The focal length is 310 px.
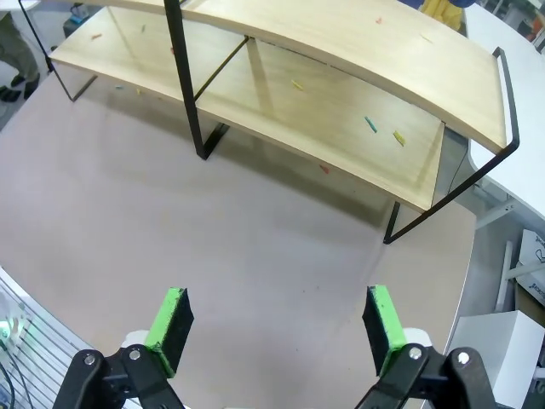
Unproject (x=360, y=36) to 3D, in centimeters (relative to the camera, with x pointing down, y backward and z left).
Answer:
(-19.1, -29.0, -9.6)

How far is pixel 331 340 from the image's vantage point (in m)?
0.50

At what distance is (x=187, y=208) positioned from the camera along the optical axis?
1.850 feet

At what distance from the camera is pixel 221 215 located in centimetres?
56.5

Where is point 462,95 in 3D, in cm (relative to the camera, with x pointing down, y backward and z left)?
(-12.5, -27.5, -20.8)

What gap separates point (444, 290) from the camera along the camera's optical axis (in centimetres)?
54.2

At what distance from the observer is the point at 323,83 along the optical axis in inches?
19.38

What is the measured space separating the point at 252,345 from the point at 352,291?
20.2 centimetres

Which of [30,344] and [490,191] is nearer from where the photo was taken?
[30,344]

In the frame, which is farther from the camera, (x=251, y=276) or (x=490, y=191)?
(x=490, y=191)

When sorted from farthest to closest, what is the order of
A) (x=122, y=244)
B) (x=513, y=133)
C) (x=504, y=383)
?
1. (x=504, y=383)
2. (x=122, y=244)
3. (x=513, y=133)

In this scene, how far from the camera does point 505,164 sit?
2.274 ft

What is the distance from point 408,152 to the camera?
457mm

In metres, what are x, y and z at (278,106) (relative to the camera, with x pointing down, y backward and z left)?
(-0.163, -0.466, -0.008)

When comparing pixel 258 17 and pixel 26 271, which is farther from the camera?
pixel 26 271

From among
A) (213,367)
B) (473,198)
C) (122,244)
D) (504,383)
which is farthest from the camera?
(473,198)

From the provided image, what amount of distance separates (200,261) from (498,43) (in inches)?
58.51

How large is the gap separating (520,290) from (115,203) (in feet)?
6.49

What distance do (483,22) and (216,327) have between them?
5.361ft

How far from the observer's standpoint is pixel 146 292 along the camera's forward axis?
503mm

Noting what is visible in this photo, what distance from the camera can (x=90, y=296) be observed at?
48.9 cm

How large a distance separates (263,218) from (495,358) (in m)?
1.14

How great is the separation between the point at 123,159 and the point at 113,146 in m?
0.05
